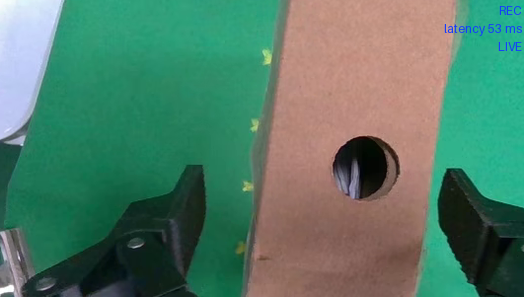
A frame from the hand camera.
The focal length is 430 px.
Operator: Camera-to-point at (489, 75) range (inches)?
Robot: Somewhere near 14.4 inches.
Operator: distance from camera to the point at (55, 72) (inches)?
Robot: About 15.9 inches.
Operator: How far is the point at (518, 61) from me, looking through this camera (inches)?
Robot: Roughly 14.3 inches.
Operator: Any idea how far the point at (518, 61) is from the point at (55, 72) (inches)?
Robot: Around 16.3 inches, point to point.
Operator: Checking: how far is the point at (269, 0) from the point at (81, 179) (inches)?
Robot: That's roughly 9.1 inches.
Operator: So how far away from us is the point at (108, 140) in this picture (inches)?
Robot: Somewhere near 15.5 inches.
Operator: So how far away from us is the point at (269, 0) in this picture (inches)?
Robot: 15.3 inches or so.
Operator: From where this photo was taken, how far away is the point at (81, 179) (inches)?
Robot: 15.5 inches from the camera.
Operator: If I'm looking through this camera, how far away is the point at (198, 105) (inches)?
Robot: Its depth is about 15.3 inches.
